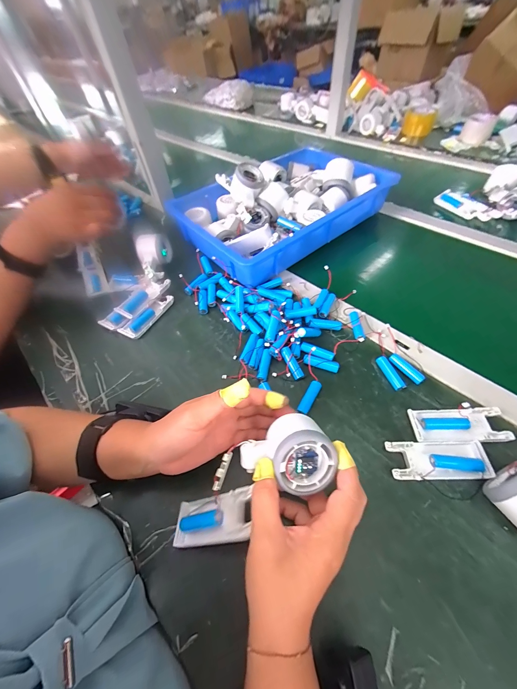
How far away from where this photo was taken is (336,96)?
82.3 cm

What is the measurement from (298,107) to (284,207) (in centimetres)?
80.2

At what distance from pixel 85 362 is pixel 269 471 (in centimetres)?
35.8

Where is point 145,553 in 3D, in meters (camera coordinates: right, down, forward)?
(-0.118, 0.218, 0.271)

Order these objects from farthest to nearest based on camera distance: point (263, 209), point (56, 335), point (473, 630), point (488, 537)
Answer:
point (263, 209), point (56, 335), point (488, 537), point (473, 630)

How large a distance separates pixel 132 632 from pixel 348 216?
2.060ft

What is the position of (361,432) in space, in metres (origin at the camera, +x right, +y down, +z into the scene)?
(0.130, 0.111, 0.327)

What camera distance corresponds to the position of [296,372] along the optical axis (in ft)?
1.185

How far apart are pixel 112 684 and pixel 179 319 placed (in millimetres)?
404

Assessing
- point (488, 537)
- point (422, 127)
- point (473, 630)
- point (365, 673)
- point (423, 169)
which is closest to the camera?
point (365, 673)

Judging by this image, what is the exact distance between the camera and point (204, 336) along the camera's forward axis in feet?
1.421

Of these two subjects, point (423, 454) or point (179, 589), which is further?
point (423, 454)

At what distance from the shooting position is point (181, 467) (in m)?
0.272

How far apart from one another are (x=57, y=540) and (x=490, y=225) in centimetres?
88.2

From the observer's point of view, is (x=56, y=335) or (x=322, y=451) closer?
(x=322, y=451)

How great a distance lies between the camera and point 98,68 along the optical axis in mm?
1624

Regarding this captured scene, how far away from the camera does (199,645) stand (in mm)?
228

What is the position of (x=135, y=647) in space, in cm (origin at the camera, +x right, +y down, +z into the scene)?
(-9.7, 23.8, 20.4)

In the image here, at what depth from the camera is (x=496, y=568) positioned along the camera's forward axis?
9.65 inches

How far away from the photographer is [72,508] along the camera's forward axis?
0.257 metres

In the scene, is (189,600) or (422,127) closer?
(189,600)

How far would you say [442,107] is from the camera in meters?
0.848

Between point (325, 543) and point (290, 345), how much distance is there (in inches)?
9.59
